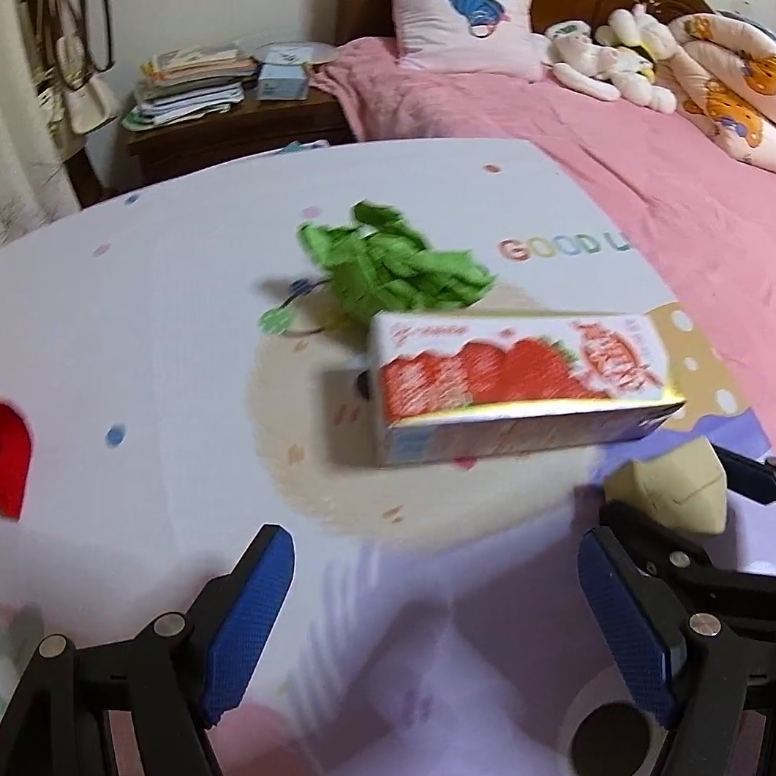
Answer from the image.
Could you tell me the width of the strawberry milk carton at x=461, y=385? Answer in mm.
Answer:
54
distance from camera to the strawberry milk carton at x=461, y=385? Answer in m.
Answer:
0.156
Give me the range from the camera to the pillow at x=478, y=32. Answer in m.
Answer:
0.759
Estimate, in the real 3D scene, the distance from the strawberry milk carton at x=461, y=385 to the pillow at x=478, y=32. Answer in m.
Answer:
1.065
